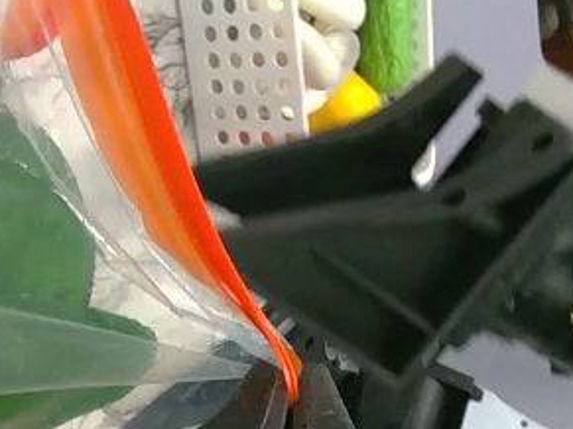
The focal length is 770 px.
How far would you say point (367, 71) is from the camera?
58.3cm

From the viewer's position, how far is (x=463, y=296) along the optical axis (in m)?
0.216

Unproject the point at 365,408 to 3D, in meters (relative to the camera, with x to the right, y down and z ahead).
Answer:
(0.050, 0.124, 0.482)

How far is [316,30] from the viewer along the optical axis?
0.461m

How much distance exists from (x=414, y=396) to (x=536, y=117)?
0.276 meters

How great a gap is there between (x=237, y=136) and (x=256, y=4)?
79 millimetres

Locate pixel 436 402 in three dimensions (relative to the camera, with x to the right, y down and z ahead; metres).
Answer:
(0.097, 0.122, 0.487)

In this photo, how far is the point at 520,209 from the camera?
0.705ft

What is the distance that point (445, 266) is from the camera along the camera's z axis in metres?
0.218

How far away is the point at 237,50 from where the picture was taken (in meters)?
0.449

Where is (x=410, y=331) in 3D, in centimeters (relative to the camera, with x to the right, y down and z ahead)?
(3.7, 3.5, 22.5)

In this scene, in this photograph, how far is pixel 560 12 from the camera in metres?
0.256

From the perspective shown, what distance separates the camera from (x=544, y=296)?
0.251 meters

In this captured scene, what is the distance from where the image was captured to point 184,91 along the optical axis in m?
0.477
